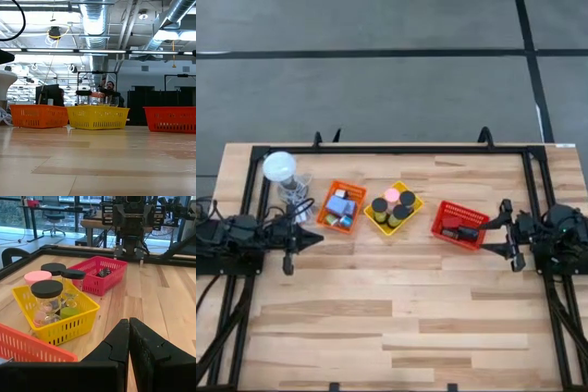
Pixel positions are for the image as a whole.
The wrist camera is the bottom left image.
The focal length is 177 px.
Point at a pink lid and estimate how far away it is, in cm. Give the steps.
Pixel: (37, 278)
Opposite edges: (25, 280), (49, 272)
Size in pixels = sqrt((49 - 25)^2 + (280 - 272)^2) = 25 px
Actual size ≈ 4.2 cm
Depth = focal length * actual size / size in pixels = 177 * 4.2 / 25 = 29.7 cm
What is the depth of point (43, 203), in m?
4.39
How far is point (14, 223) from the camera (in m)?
4.61
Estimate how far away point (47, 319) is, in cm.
28.0
